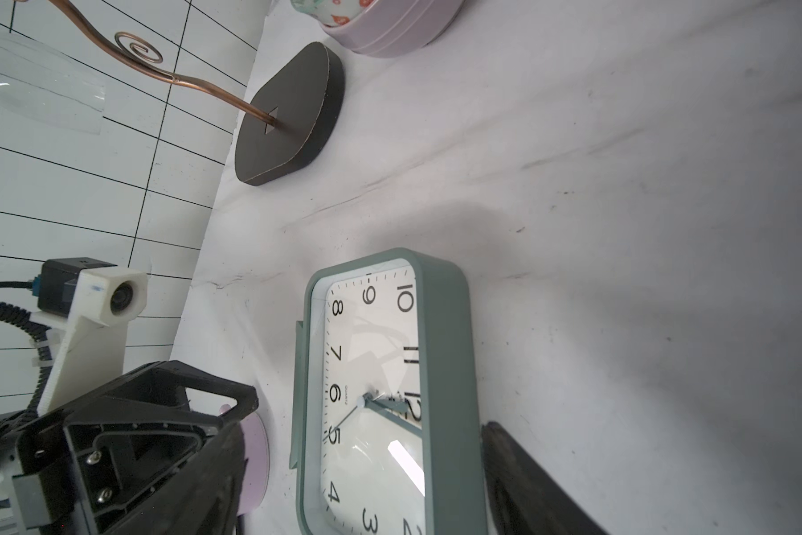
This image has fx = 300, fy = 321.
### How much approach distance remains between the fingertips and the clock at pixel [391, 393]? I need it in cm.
4.8 centimetres.

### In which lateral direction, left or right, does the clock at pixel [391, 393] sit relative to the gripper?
Right.

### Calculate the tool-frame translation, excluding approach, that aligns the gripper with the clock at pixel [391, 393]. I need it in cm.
Right 1.3 centimetres, down 3.5 centimetres.

